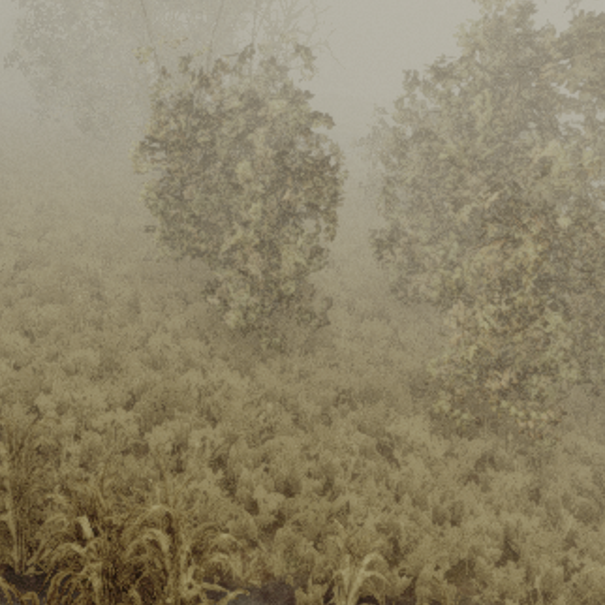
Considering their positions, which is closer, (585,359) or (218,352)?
(585,359)

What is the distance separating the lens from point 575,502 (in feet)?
25.8

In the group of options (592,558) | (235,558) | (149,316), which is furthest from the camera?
(149,316)

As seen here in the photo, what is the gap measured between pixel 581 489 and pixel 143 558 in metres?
6.21

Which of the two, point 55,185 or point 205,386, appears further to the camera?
point 55,185

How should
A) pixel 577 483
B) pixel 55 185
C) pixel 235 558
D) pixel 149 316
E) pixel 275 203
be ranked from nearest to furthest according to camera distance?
pixel 235 558 → pixel 577 483 → pixel 275 203 → pixel 149 316 → pixel 55 185

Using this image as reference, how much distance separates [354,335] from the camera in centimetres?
1194

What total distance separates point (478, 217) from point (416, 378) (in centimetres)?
305

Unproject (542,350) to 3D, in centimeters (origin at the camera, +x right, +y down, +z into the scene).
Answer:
(302, 53, 851)

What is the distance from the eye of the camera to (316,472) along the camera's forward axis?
830cm

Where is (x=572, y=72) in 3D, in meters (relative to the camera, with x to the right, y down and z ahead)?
(3.88, -3.41, 8.98)

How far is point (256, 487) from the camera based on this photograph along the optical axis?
7.46m

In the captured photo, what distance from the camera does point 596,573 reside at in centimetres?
734

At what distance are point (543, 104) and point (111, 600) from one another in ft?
33.2

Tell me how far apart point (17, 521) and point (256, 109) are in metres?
8.29

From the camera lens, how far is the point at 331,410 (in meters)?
9.55

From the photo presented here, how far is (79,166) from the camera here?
20099 millimetres

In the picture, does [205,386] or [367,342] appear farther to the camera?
[367,342]

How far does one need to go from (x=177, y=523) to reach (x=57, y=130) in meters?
27.1

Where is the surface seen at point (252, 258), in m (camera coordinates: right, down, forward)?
(-0.83, -0.74, 9.60)

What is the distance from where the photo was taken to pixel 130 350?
982cm

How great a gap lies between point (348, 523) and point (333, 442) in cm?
103

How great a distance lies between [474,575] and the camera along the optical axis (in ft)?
24.4
